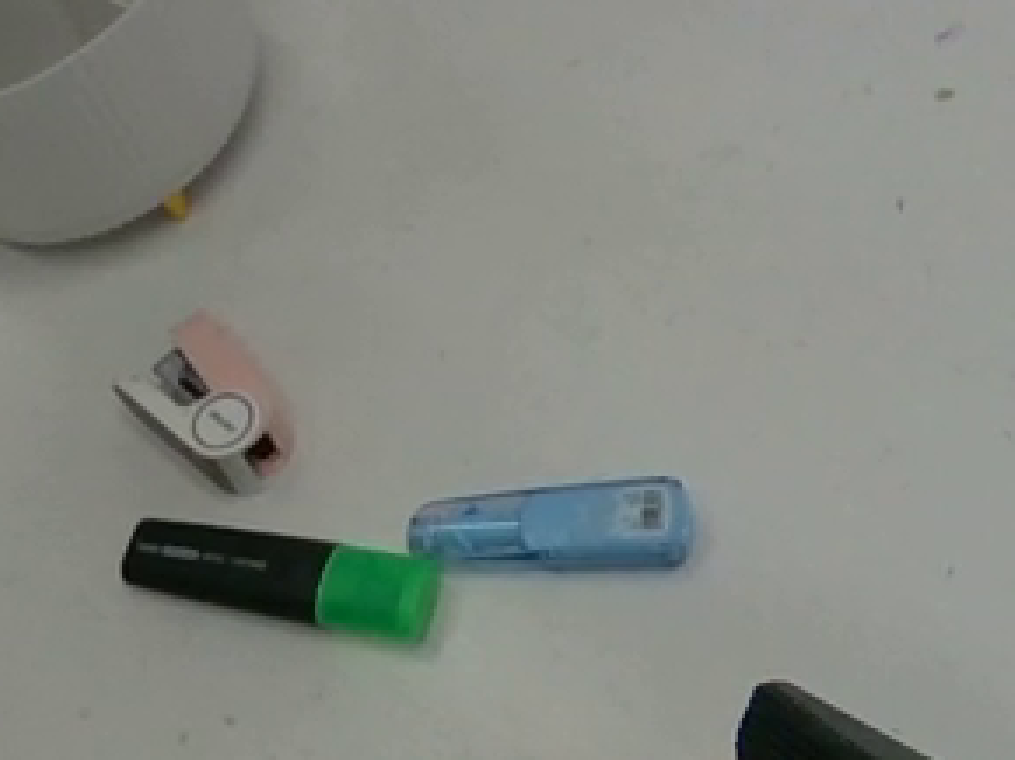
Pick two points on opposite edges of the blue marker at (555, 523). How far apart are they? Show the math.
Physical size ≈ 8.6 cm
Edges: (411, 523), (694, 523)
Size in the image = 694 - 411 = 283 px
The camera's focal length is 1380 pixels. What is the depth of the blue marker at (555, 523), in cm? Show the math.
Depth = focal length * physical size / size in the image = 1380 * 8.6 / 283 = 41.9 cm
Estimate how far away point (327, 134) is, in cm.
52.7
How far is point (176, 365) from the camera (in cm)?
47.2
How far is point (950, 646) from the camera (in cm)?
37.4
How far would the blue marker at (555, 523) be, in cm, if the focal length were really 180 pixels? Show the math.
Depth = focal length * physical size / size in the image = 180 * 8.6 / 283 = 5.5 cm
